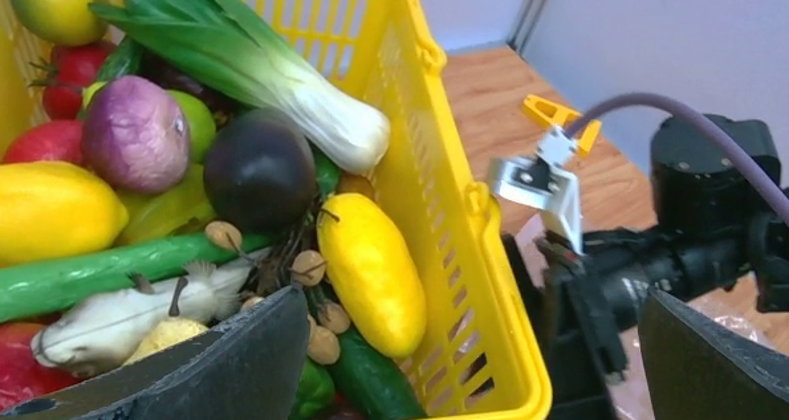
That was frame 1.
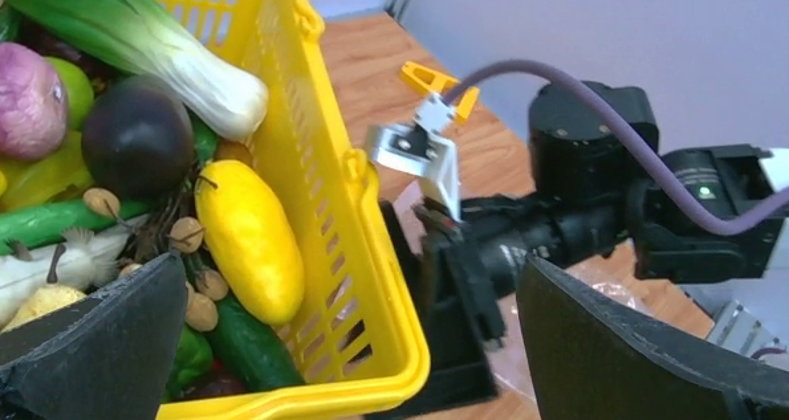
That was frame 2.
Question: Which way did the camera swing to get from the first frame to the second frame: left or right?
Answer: right

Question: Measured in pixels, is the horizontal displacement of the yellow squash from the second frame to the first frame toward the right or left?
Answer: right

